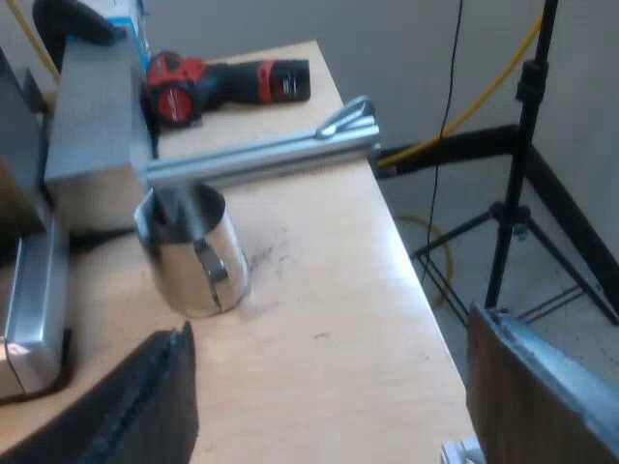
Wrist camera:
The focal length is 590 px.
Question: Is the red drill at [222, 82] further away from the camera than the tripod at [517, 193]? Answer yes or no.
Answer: no

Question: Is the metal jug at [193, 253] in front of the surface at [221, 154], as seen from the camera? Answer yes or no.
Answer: yes

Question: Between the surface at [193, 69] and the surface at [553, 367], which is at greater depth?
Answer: surface at [193, 69]

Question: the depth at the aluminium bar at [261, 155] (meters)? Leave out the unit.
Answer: 0.594

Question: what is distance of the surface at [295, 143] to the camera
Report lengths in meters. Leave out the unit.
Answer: 0.606

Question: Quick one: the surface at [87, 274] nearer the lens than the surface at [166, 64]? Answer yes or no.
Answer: yes

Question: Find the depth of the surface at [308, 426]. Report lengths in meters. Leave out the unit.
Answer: 0.419

